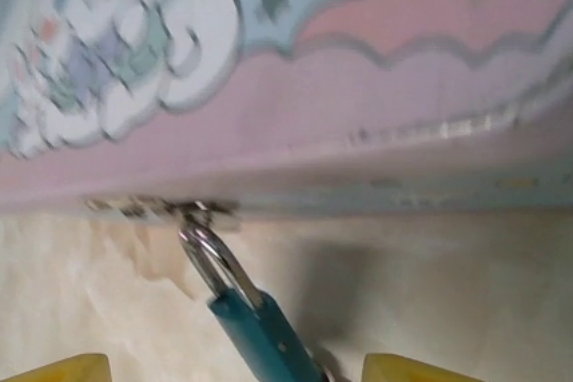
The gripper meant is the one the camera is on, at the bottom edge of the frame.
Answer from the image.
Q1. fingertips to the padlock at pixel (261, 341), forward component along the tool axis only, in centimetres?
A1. About 2.7 cm.

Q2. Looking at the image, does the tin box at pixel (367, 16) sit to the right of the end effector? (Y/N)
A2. Y

